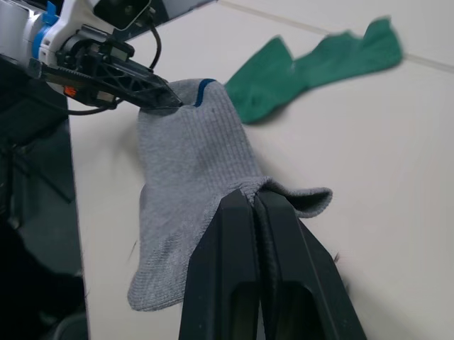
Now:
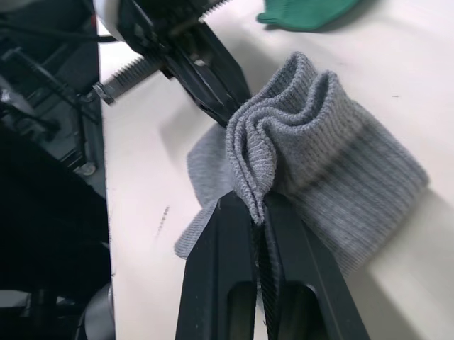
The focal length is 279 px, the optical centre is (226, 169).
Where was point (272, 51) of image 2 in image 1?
hidden
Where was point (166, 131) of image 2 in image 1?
[133, 185]
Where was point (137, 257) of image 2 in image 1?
[109, 279]
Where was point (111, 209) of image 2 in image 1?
[84, 244]
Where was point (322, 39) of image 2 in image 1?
[249, 131]
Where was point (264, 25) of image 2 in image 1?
hidden
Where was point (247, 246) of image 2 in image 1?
on the gripper
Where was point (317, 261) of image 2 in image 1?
on the gripper
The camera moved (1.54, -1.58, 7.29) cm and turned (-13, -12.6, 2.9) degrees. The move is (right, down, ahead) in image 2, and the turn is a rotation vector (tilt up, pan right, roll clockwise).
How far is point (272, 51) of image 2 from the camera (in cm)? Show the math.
In image 1: hidden, so can't triangulate
Depth by eye: about 20.6 cm
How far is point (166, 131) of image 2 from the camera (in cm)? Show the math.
In image 1: (133, 185)
Lens distortion: small
Without the rotation = (133, 185) rotated by (13, 12.6, -2.9) degrees = (196, 125)
Shift in x = 196 - 166 = 30 px
Pixels from centre = 196 - 226 = -30 px
Depth = (focal length * move right - pixels from centre * move ahead) / shift = (279 * 1.54 - (-30) * 7.29) / 30 = (429.66 - (-218.7)) / 30 = 648.36 / 30 = 21.6 cm
